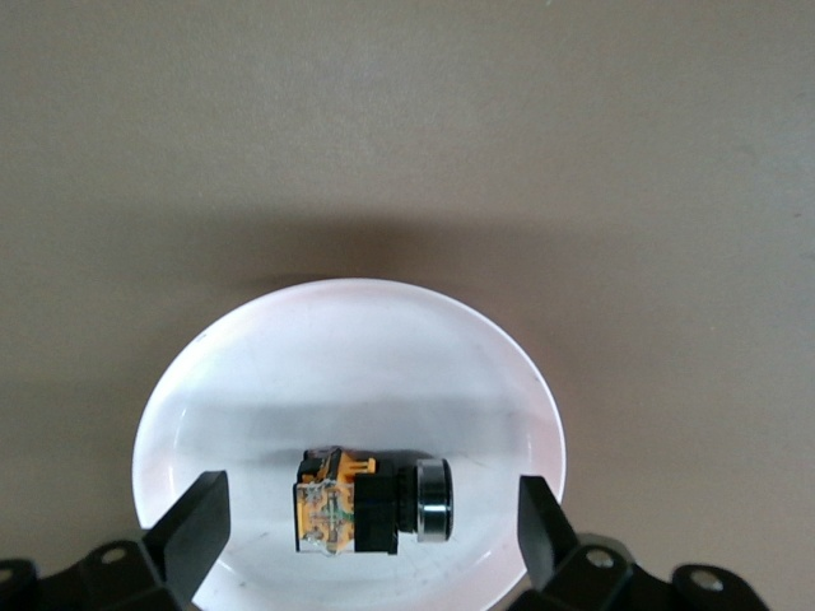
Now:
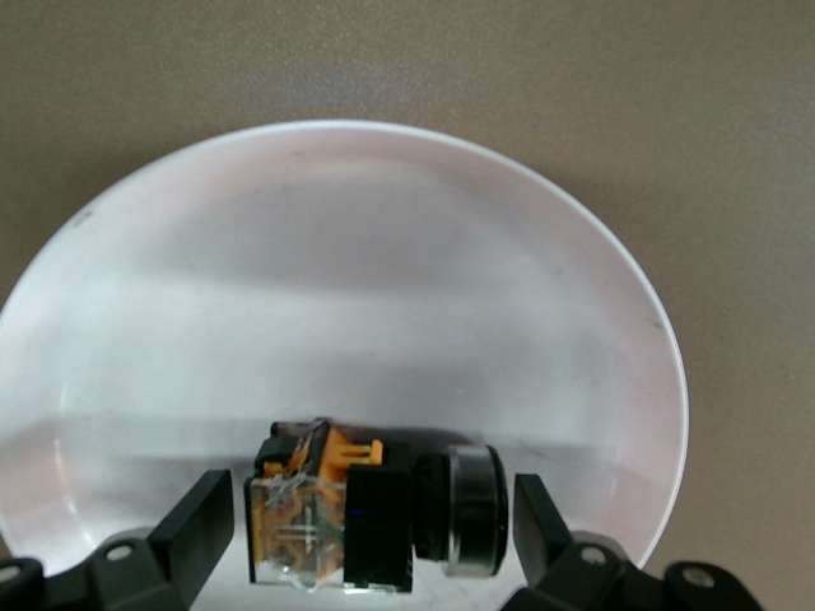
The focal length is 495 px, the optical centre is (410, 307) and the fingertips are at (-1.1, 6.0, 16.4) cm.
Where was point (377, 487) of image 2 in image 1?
[373, 487]
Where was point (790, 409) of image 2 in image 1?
[644, 425]
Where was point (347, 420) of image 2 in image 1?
[351, 447]
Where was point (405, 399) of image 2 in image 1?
[389, 431]
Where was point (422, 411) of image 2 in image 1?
[399, 439]
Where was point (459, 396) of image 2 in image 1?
[423, 429]
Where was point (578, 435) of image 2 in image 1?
[501, 450]
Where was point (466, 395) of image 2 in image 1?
[428, 428]
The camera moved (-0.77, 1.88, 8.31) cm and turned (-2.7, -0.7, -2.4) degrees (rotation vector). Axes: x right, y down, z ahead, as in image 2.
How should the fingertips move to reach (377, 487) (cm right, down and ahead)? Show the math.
Match in image 1: (373, 487)
Lens distortion: small
Without the rotation = (373, 487) rotated by (2.7, 0.7, 2.4) degrees = (373, 459)
Parallax in y = 459 − 487 = -28 px
Pixels from centre = 459 − 307 = 152 px
Depth = (focal length × move down − pixels from centre × move ahead) ÷ parallax = (495 × 1.88 − 152 × 8.31) ÷ (-28) = (930.6 − 1263.12) ÷ (-28) = -332.52 ÷ (-28) = 11.9 cm
Right of the camera = (x − centre x) × depth ÷ focal length = (377 − 410) × 11.9 ÷ 495 = -0.8 cm
Down from the camera = (y − centre y) × depth ÷ focal length = (487 − 307) × 11.9 ÷ 495 = 4.3 cm
Offset = (right, down, depth) − fingertips = (-0.8, 4.3, 11.9) − (-1.1, 6.0, 16.4) = (0.3, -1.7, -4.5) cm
Would closing now pinch that exact spot? no
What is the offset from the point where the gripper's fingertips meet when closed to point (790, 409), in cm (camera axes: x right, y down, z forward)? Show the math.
Match in image 1: (644, 425)
Lens distortion: small
Without the rotation = (644, 425) rotated by (2.7, 0.7, 2.4) degrees = (644, 411)
Parallax in x = 644 − 790 = -146 px
Pixels from centre = 644 − 410 = 234 px
Depth = (focal length × move right − pixels from centre × move ahead) ÷ parallax = (495 × (-0.77) − 234 × 8.31) ÷ (-146) = (-381.15 − 1944.54) ÷ (-146) = -2325.69 ÷ (-146) = 15.9 cm
Right of the camera ≈ 12.4 cm
Down from the camera ≈ 3.3 cm
Offset = (right, down, depth) − fingertips = (12.4, 3.3, 15.9) − (-1.1, 6.0, 16.4) = (13.5, -2.7, -0.5) cm
Would closing now pinch that exact spot? no
